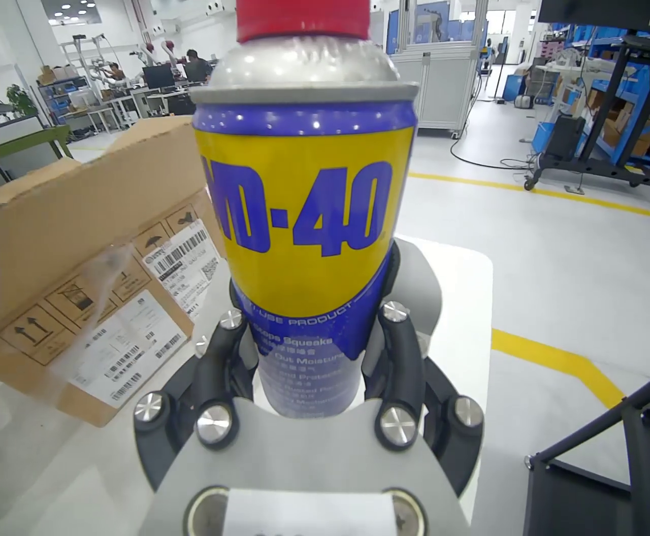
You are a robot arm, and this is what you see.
How much distance separates the camera from the spot at column 359, row 346?
[A] 9 centimetres
[B] 15 centimetres
A
Is the separation between the spot at column 504, row 91 and the camera under 200 centimetres?
[A] Yes
[B] No
B
Where along the depth axis is the spot at column 185, row 360, counting from the camera?
[A] 29 centimetres
[B] 16 centimetres
[C] 53 centimetres
[D] 9 centimetres
A
How far apart are the spot at column 362, row 267 and the spot at column 95, row 312 in real space, point to point?
[A] 43 centimetres
[B] 72 centimetres
[C] 122 centimetres
[D] 25 centimetres
D
Any idea how far the spot at column 158, row 70 is from the spot at column 185, row 360?
[A] 311 centimetres
[B] 193 centimetres
[C] 502 centimetres
C
What is the distance between the camera and the spot at column 95, row 312?
[A] 34 centimetres
[B] 21 centimetres
B
